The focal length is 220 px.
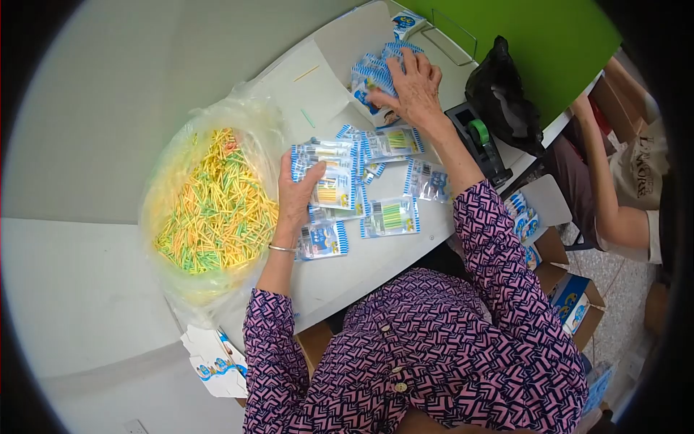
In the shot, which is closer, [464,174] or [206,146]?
[464,174]

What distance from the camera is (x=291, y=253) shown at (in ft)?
1.20

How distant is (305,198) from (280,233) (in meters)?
0.07

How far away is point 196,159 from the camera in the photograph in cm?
41.7

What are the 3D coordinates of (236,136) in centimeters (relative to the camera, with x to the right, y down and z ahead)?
(-21.9, -18.8, 41.3)

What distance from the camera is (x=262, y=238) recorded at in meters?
0.44

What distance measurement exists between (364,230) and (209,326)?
1.422 feet

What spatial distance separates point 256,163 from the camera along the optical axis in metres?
0.42

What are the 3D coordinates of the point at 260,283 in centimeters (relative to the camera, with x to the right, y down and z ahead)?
(-13.1, 9.9, 34.6)

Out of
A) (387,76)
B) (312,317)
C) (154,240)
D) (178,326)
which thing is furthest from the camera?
(178,326)

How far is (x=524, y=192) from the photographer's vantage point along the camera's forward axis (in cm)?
47.3

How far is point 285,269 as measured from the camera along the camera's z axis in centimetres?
36.0

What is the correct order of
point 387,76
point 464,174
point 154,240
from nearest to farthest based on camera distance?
point 464,174
point 387,76
point 154,240

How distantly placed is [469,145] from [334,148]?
0.727 ft

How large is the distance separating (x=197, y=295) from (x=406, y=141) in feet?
1.82

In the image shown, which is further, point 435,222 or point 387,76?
point 435,222

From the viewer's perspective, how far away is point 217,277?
428 mm

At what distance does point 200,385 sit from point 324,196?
38.45 inches

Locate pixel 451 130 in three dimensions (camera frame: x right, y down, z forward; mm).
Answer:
(157, -130, 261)

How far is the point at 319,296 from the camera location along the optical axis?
420 millimetres

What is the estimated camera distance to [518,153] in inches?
11.99

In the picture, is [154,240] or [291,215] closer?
[291,215]

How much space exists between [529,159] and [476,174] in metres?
0.19
